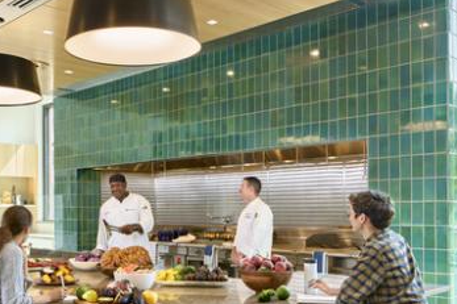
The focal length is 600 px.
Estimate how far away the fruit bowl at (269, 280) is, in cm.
310.0
